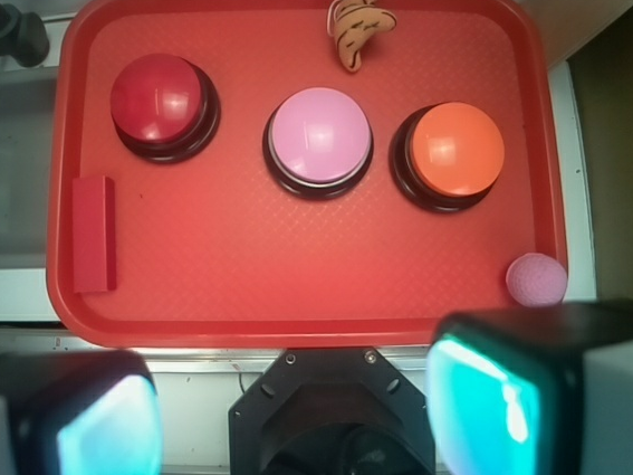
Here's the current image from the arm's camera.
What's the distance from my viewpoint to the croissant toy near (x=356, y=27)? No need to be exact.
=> 272 millimeters
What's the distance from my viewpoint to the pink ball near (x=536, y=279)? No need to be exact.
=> 278 millimeters
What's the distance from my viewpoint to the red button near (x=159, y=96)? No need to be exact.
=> 258 millimeters
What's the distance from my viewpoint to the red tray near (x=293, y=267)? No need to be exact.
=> 289 millimeters
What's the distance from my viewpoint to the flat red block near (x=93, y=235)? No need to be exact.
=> 268 millimeters
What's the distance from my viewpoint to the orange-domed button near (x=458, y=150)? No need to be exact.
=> 268 millimeters
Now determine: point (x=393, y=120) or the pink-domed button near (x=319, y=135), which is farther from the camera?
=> Point (x=393, y=120)
